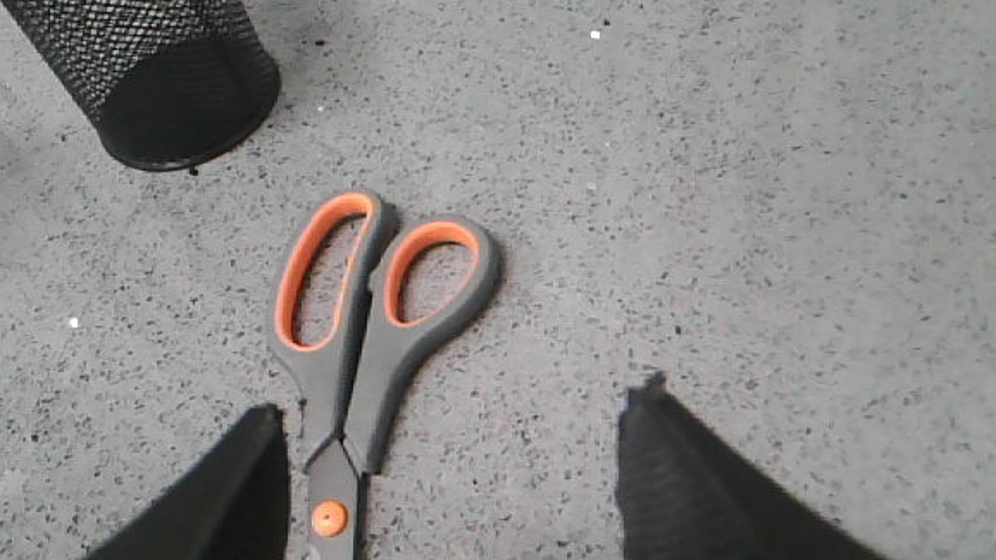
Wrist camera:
Input: Is the scissors @ [354, 376] inside 40 cm of the manipulator's finger tips?
Output: yep
